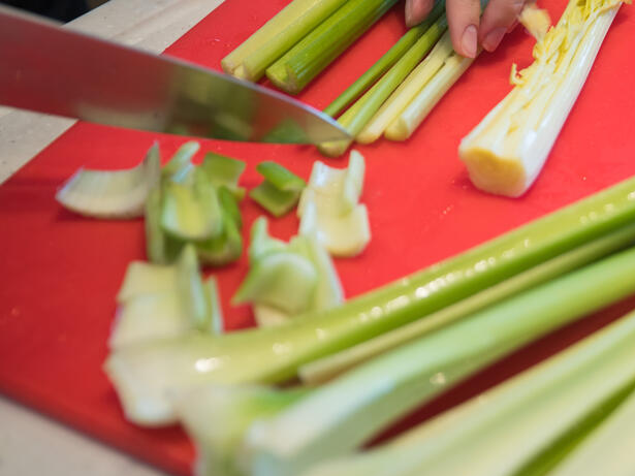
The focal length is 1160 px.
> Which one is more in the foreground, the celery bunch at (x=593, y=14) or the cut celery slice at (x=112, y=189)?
The cut celery slice
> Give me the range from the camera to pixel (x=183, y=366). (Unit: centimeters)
35.8 cm
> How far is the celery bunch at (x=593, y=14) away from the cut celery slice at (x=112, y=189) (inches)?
8.6 in
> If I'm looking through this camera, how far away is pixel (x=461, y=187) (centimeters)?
46.2 cm
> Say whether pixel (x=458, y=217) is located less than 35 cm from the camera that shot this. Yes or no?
No
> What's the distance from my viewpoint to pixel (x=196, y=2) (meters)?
0.552 m
